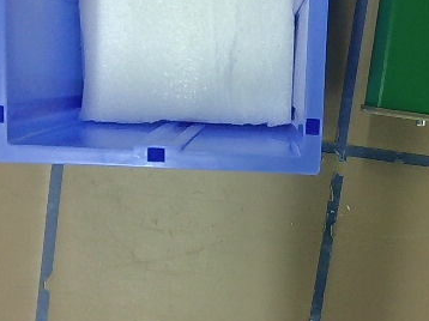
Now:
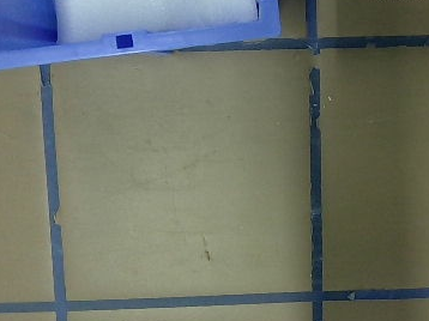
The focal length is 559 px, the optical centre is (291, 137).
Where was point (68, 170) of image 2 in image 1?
[67, 237]
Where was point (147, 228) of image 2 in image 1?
[139, 308]
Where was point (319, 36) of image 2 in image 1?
[348, 143]
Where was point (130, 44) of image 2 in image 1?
[160, 159]
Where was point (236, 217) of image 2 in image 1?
[232, 311]
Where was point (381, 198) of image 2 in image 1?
[383, 315]
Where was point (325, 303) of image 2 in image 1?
out of view
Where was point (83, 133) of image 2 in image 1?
[89, 202]
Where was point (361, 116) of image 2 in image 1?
[376, 230]
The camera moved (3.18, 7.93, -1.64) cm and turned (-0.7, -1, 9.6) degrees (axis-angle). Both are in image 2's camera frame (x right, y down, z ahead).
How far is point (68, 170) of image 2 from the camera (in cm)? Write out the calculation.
Same point in image 1: (67, 237)
Lens distortion: small
Corrected for the turn = (67, 237) rotated by (0.7, 1, -9.6) degrees = (98, 264)
Parallax in y = 264 - 170 = 94 px
Pixels from centre = 264 - 137 = 127 px
Depth = (focal length * move down - pixels from centre * move ahead) / parallax = (559 * 7.93 - 127 * (-1.64)) / 94 = (4432.87 - (-208.28)) / 94 = 4641.15 / 94 = 49.4 cm
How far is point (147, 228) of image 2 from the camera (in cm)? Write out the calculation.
Same point in image 1: (139, 308)
Lens distortion: small
Corrected for the turn = (139, 308) rotated by (0.7, 1, -9.6) degrees = (180, 322)
Parallax in y = 322 - 228 = 94 px
Pixels from centre = 322 - 137 = 185 px
Depth = (focal length * move down - pixels from centre * move ahead) / parallax = (559 * 7.93 - 185 * (-1.64)) / 94 = (4432.87 - (-303.4)) / 94 = 4736.27 / 94 = 50.4 cm
